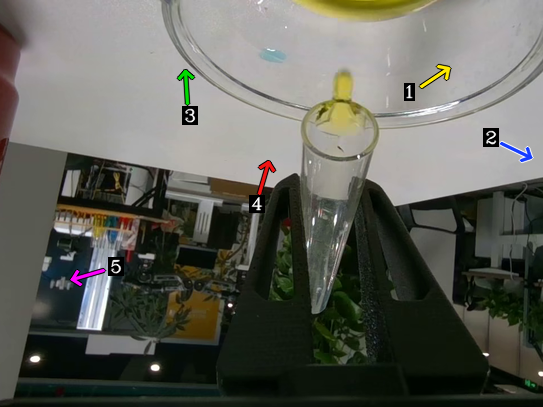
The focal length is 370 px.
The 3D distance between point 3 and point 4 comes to seventeen centimetres.
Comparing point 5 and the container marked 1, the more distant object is point 5.
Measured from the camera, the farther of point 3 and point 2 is point 2.
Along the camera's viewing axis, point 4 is thirty-seven centimetres out.
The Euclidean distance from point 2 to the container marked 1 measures eighteen centimetres.
